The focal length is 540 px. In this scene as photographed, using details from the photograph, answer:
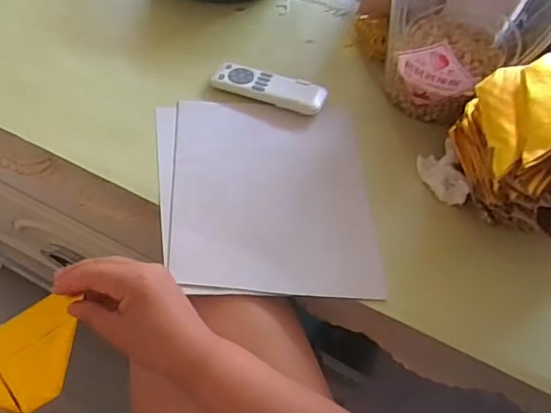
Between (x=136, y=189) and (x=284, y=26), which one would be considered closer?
(x=136, y=189)

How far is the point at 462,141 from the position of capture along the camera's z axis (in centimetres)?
59.4

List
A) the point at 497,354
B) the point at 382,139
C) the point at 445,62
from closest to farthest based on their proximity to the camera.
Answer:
the point at 497,354 → the point at 445,62 → the point at 382,139

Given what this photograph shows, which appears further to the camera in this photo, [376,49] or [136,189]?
[376,49]

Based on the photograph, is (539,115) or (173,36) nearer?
(539,115)

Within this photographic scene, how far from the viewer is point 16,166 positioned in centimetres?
57.2

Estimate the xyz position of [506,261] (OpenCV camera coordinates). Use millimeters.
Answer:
(206, 55, 554)

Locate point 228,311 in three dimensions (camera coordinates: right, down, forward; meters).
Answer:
(-0.042, 0.092, 0.459)

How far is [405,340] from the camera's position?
500 millimetres

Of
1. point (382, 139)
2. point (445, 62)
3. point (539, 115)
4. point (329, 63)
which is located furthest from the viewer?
point (329, 63)

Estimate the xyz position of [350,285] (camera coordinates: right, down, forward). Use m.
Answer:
(0.062, 0.072, 0.495)

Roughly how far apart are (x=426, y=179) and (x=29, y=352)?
422 mm

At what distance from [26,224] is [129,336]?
464 mm

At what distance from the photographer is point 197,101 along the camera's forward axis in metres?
0.616

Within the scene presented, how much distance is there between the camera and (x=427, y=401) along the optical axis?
2.645 feet

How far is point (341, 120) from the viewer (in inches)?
24.55

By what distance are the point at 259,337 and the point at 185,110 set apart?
276mm

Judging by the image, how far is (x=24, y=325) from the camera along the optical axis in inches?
16.21

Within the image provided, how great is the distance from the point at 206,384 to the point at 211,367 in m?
0.014

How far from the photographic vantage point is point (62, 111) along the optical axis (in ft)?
1.889

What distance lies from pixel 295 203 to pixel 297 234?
37mm

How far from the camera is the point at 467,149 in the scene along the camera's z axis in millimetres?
587

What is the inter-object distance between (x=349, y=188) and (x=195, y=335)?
0.788 ft
